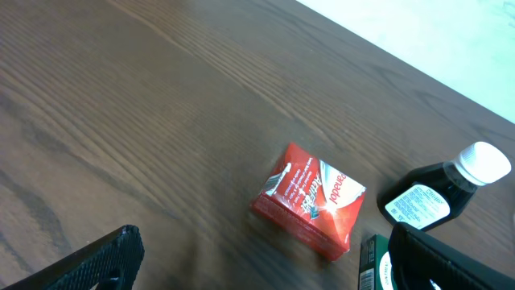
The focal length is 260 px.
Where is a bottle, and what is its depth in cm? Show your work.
Pixel: (426, 200)
Endpoints: (434, 164), (457, 215)
Size in the image = √((457 − 434)² + (215 − 164)²) = 56 px
Actual size ≈ 4.8 cm
Depth = focal length × actual size / size in the image = 260 × 4.8 / 56 = 22.3 cm
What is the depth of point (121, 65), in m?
0.298
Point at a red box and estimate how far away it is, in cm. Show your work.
Pixel: (310, 197)
Endpoints: (271, 175), (352, 227)
Size in the image = √((352 − 271)² + (227 − 175)²) = 96 px
Actual size ≈ 8.1 cm
Depth = focal length × actual size / size in the image = 260 × 8.1 / 96 = 21.9 cm
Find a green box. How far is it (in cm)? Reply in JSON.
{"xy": [376, 275], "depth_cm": 20.4}
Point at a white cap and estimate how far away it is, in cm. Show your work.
Pixel: (481, 163)
Endpoints: (467, 179), (497, 149)
Size in the image = √((497 − 467)² + (179 − 149)²) = 42 px
Actual size ≈ 3.3 cm
Depth = focal length × actual size / size in the image = 260 × 3.3 / 42 = 20.4 cm
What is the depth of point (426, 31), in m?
0.491
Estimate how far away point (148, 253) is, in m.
0.190
